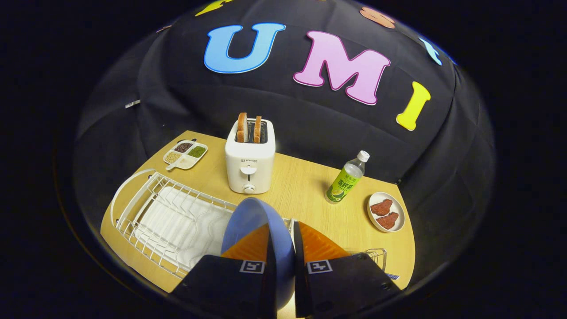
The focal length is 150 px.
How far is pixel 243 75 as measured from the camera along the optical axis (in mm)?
404

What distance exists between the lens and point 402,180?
0.77m

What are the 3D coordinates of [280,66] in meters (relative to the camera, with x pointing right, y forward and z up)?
(-0.025, 0.380, 0.383)

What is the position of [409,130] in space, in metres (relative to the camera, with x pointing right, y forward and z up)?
(0.602, 0.510, 0.200)

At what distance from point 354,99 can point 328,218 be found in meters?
0.48

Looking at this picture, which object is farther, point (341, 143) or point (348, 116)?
point (341, 143)

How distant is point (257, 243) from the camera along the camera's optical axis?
3.79 inches

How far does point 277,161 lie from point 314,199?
211mm

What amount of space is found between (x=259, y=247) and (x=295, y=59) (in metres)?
0.55

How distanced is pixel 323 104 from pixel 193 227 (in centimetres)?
59.4

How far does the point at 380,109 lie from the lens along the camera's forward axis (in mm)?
461

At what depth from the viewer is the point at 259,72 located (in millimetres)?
398

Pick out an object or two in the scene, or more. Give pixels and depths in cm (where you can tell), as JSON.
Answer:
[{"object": "toaster", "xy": [250, 161], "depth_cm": 30.4}, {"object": "dish rack", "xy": [172, 212], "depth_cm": 26.8}, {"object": "blue plate", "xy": [255, 221]}]

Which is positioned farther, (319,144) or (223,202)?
(319,144)

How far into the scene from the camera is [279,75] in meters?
0.41

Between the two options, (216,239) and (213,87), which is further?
(213,87)

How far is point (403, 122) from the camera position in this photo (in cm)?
48.7

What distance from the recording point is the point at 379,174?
71.6cm
